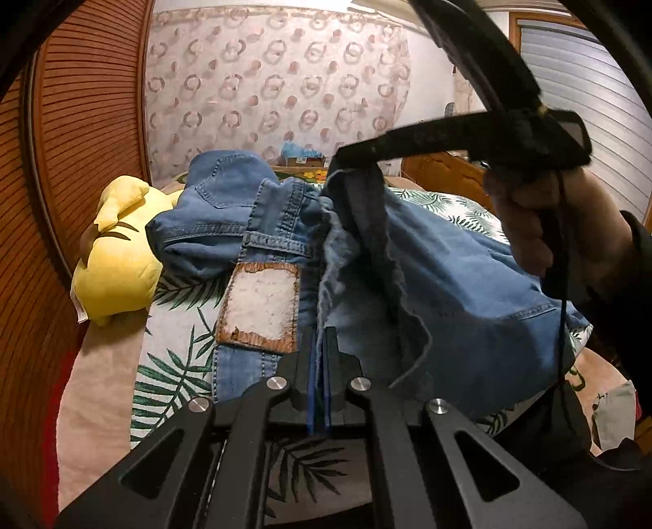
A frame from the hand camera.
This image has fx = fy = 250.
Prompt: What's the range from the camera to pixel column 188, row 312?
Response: approx. 19.0 centimeters

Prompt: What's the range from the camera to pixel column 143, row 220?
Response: approx. 43.4 centimeters

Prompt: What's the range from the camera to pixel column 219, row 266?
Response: approx. 20.2 centimeters

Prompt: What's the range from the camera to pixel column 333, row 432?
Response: approx. 6.9 centimeters

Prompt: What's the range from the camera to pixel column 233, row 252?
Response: approx. 20.8 centimeters

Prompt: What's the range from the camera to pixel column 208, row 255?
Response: approx. 19.5 centimeters

